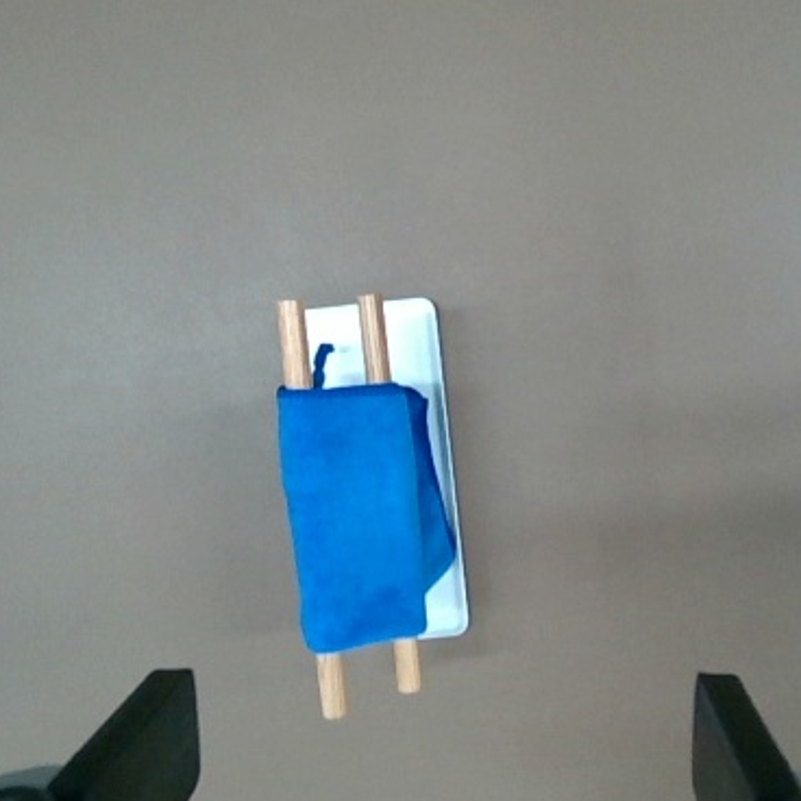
Input: Is the cloth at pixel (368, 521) to your left, gripper-wise? Yes or no?
Output: Yes.
Input: By how much should the gripper move forward to bring its tips level with the cloth, in inches?
Output: 12.5
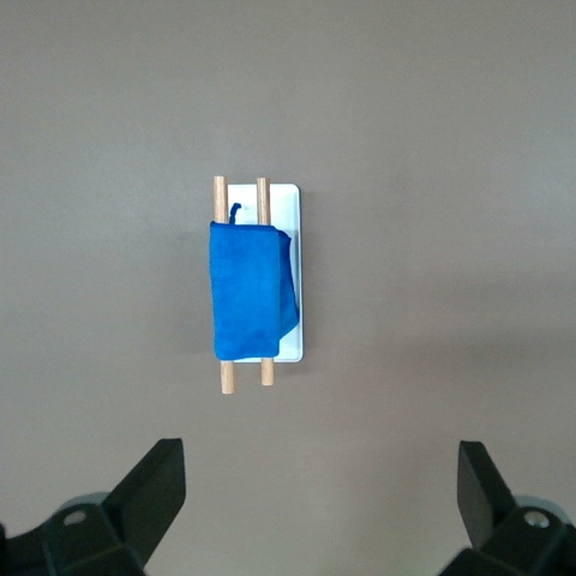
Input: Is the cloth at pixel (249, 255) to your left, gripper-wise? Yes or no?
Output: Yes.
Input: By how much should the gripper move forward to bring its tips level with the cloth, in inches?
Output: 13.8
